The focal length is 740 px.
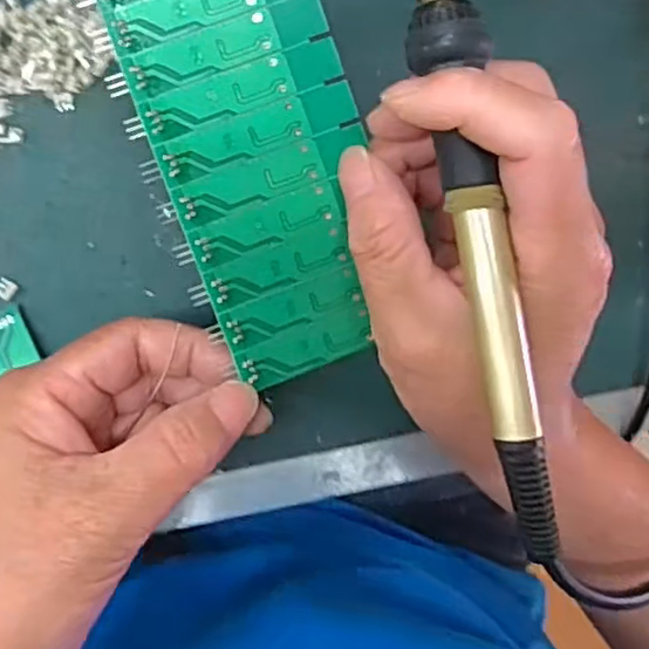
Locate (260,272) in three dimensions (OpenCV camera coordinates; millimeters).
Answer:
(-21, -18, 231)

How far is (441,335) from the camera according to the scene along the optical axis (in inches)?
8.27

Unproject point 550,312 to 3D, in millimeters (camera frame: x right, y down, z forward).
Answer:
(58, -6, 202)

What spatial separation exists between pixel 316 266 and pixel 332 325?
2.0 cm

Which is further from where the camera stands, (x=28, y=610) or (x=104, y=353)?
(x=104, y=353)

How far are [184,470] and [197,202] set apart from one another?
0.077 metres

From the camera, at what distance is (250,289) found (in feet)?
0.762

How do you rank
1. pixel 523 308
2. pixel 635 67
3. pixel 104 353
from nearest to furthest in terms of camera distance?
1. pixel 523 308
2. pixel 104 353
3. pixel 635 67

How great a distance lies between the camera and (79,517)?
0.210m

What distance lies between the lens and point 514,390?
200 millimetres

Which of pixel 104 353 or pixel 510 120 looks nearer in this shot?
pixel 510 120

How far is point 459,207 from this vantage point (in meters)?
0.197

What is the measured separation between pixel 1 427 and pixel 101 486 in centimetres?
3.7

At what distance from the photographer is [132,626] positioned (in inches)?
12.57

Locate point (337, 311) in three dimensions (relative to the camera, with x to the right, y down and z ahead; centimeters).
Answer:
(0.3, -0.7, 24.0)

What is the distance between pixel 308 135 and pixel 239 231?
37 millimetres

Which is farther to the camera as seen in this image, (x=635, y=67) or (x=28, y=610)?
(x=635, y=67)

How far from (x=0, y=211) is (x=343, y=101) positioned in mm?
179

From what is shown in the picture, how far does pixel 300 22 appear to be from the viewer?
20.9 centimetres

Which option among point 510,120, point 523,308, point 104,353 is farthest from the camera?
point 104,353

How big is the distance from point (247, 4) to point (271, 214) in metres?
0.065

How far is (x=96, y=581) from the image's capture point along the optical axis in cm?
21.1

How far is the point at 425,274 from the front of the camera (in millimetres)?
212
